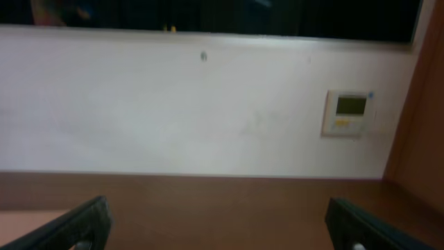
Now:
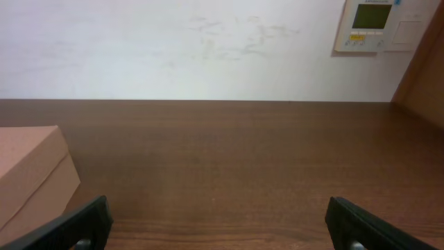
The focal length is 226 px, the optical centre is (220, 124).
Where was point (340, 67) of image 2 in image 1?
[329, 147]
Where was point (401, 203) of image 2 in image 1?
out of view
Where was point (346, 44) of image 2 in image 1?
[332, 128]
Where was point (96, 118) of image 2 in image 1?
[102, 193]
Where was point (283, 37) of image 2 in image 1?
[276, 121]
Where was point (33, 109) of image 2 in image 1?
[43, 182]
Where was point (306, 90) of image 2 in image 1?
[301, 167]
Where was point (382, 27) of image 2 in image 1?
[361, 115]
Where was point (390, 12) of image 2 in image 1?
[366, 104]
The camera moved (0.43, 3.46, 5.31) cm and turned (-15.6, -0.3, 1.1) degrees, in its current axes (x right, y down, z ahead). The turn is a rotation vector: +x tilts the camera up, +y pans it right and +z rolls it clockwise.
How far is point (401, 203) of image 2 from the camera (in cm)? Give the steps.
Match in image 1: out of view, so can't triangulate
Depth: about 31.9 cm
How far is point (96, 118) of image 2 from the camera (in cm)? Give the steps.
Match in image 1: (102, 193)
Lens distortion: small
Corrected for the turn = (102, 193) rotated by (15.6, 0.3, -1.1) degrees = (109, 131)
Shift in x = 109 - 96 = 13 px
Pixels from centre = 109 - 220 = -111 px
Depth = (focal length * move right - pixels from centre * move ahead) / shift = (226 * 0.43 - (-111) * 5.31) / 13 = (97.18 - (-589.41)) / 13 = 686.59 / 13 = 52.8 cm
